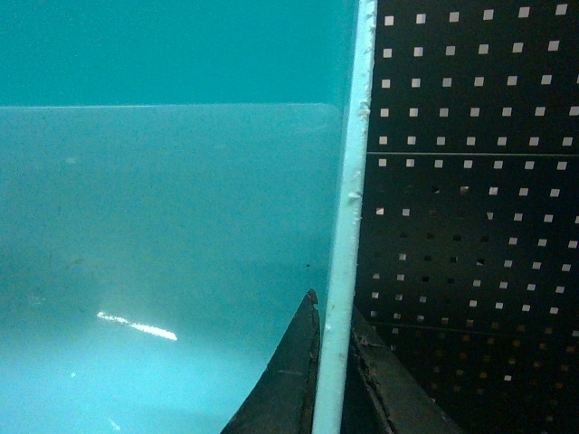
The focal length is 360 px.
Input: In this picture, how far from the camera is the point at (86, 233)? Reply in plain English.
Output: In camera coordinates, the point at (86, 233) has a depth of 18.2 cm.
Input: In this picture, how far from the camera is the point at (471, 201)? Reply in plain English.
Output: In camera coordinates, the point at (471, 201) has a depth of 51.2 cm.
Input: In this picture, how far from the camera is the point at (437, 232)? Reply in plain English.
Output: In camera coordinates, the point at (437, 232) has a depth of 54.0 cm.
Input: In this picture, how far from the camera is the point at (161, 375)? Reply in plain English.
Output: In camera coordinates, the point at (161, 375) has a depth of 16.1 cm.
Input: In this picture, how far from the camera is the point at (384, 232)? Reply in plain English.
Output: In camera coordinates, the point at (384, 232) has a depth of 55.8 cm.
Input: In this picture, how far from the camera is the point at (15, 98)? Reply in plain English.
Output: In camera coordinates, the point at (15, 98) has a depth of 19.8 cm.
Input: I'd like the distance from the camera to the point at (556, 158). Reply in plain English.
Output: From the lens, the point at (556, 158) is about 47.1 cm away.
